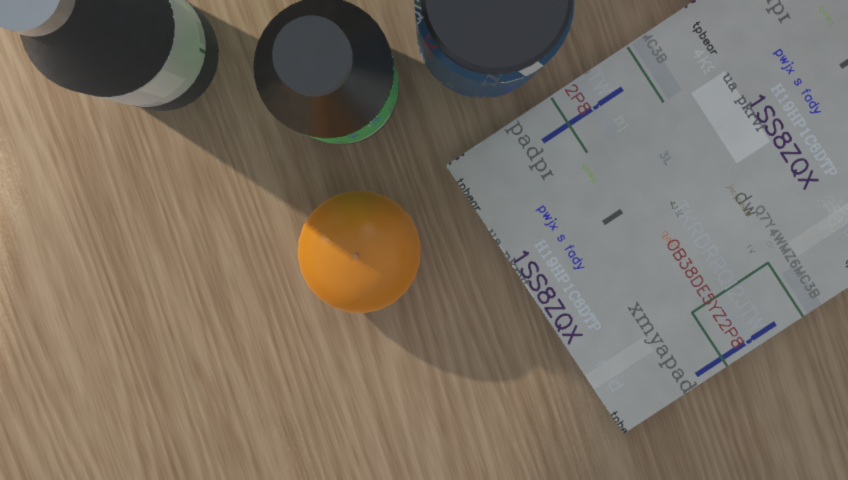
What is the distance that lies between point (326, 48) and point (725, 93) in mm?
254

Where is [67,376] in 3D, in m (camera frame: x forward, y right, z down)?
(0.665, -0.188, 0.072)

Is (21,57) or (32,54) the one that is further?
(21,57)

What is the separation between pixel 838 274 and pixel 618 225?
0.383ft

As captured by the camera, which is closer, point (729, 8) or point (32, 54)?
point (32, 54)

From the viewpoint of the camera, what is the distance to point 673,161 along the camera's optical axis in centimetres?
64.9

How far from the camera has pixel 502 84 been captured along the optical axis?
0.560 m

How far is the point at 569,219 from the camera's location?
651 mm

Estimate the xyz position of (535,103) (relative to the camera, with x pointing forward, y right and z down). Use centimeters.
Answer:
(65.8, 5.8, -7.1)

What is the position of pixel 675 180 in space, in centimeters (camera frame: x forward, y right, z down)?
(65.0, 13.0, -3.1)

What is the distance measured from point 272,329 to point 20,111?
17.4cm

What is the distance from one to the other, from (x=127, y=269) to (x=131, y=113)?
0.082m

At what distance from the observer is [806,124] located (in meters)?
0.648

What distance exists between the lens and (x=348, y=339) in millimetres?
664

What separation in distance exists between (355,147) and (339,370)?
118 millimetres

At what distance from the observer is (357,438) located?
0.667m

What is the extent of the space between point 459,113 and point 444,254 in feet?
0.243

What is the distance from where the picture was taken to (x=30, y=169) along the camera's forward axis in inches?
25.98

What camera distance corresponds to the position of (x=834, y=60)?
2.121 ft

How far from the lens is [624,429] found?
656mm

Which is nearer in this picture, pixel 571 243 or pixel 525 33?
pixel 525 33
